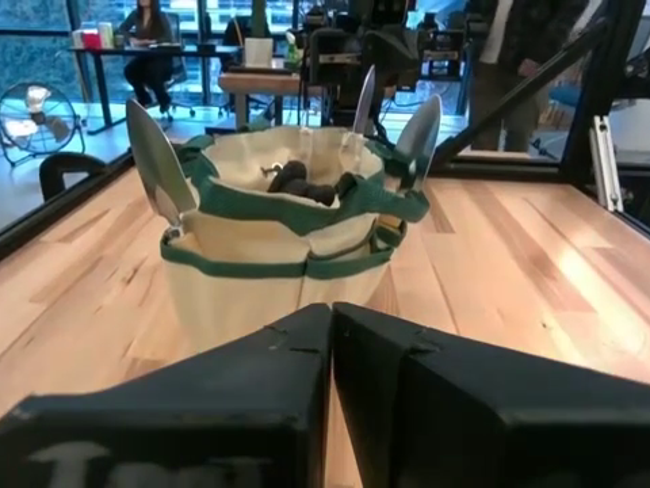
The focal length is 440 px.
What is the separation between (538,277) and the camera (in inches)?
17.97

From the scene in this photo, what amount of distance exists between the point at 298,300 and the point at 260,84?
1814mm

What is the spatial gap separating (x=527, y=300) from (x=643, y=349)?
0.297 ft

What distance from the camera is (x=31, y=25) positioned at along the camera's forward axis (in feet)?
13.803

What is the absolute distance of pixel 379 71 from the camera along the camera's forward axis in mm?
503

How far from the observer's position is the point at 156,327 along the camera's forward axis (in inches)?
13.69

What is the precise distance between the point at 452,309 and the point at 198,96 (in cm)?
454.0

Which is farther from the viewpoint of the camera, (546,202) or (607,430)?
(546,202)

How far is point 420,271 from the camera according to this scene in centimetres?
45.5

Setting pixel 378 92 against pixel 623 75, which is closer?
pixel 378 92

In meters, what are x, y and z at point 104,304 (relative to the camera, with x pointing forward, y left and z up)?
(0.372, 0.194, -0.053)

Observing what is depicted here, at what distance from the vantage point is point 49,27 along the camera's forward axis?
421.3 cm

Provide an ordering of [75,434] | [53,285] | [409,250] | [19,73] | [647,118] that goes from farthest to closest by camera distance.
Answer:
1. [19,73]
2. [647,118]
3. [409,250]
4. [53,285]
5. [75,434]

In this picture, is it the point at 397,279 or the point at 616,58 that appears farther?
the point at 616,58

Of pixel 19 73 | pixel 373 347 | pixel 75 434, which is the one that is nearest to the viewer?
pixel 75 434

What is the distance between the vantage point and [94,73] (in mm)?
4302

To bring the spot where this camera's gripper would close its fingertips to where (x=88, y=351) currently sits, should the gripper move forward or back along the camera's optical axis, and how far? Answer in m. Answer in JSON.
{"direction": "forward", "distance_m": 0.208}

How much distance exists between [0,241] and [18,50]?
5186 mm

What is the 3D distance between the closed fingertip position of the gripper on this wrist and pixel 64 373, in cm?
27.3

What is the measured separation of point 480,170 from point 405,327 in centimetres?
70.0

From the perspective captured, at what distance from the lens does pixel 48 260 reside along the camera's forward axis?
0.433 metres

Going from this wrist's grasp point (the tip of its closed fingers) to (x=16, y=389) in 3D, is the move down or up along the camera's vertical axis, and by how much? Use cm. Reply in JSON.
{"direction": "down", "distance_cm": 7.9}

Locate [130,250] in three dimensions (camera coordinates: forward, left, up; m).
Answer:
(0.464, 0.213, -0.007)

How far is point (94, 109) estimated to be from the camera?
4.386 metres

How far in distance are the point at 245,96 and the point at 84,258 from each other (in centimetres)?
169.6

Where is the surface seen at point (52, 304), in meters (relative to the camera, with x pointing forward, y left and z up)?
(0.367, 0.241, -0.053)

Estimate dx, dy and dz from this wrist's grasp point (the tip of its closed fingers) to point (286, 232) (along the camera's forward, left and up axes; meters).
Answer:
(0.124, 0.023, 0.026)
